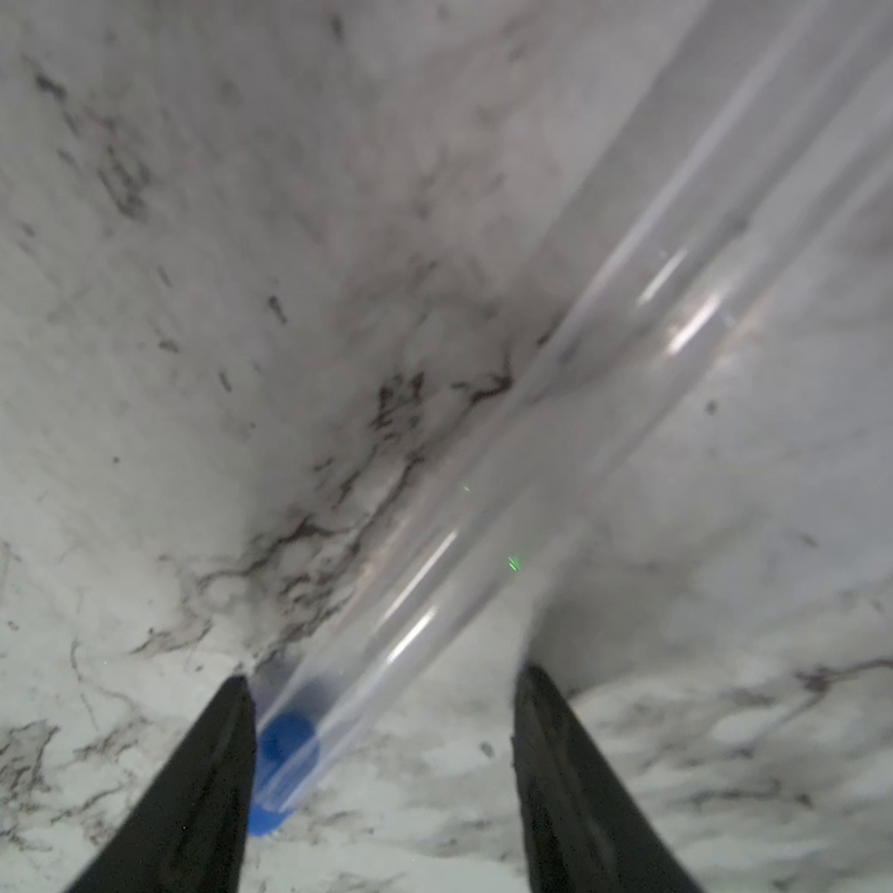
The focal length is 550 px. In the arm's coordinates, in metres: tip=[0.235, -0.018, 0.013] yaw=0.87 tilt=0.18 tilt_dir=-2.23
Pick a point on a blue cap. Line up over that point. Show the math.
Blue cap: pixel (290, 732)
Where the gripper would land: (374, 677)
Gap right in the image ≈ -0.017 m
Gap up in the image ≈ -0.018 m
Image right, in the arm's axes = (cos(yaw), sin(yaw)) = (cos(0.87), sin(0.87)) = (0.645, 0.764)
Image up, in the arm's axes = (-sin(yaw), cos(yaw)) = (-0.764, 0.645)
Move = gap right * image right + gap up * image up = -0.017 * (0.645, 0.764) + (-0.018) * (-0.764, 0.645) = (0.003, -0.025) m
New position = tip + move = (0.235, -0.018) + (0.003, -0.025) = (0.238, -0.043) m
Length of the move = sqrt(0.003^2 + (-0.025)^2) = 0.025 m
Lined up to begin with (within 0.02 m)? 0.025 >= 0.02, so no
